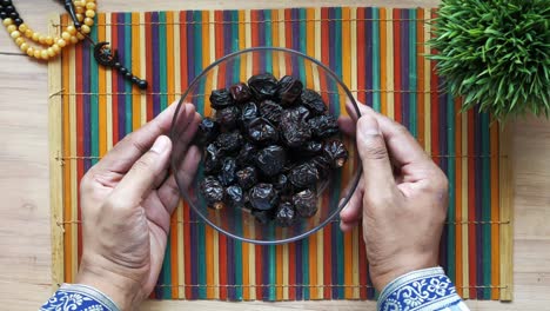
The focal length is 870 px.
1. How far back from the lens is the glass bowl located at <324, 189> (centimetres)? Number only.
76.7
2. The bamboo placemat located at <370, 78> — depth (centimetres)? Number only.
80.6
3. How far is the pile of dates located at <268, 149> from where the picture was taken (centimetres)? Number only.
73.8
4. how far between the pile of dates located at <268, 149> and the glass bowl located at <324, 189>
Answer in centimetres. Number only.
6.7
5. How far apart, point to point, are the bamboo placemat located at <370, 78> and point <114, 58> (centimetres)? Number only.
23.9
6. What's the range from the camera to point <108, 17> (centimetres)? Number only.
80.9
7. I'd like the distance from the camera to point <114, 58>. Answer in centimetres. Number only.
80.6
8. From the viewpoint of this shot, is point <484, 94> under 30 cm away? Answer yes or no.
No.
